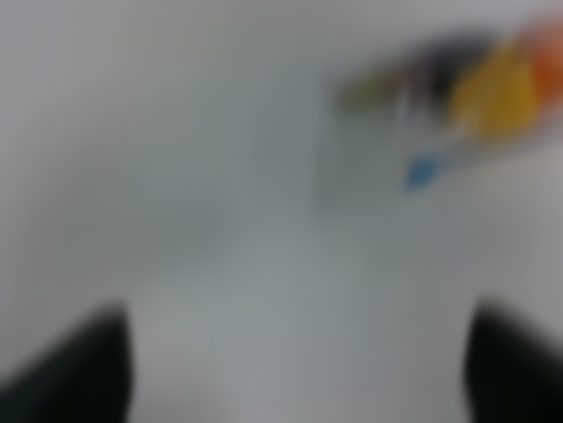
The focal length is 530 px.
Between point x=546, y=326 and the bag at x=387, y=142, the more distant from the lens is the bag at x=387, y=142.
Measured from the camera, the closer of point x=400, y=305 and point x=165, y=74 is point x=400, y=305.
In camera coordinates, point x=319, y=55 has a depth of 52 cm.
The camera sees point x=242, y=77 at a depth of 49 cm.
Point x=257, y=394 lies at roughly 31 cm from the camera.
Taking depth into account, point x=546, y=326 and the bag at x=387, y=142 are 18 cm apart.
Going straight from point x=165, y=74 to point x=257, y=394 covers 30 cm.
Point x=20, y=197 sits 39 cm from the camera.
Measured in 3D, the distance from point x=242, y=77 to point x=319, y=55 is 8 cm.
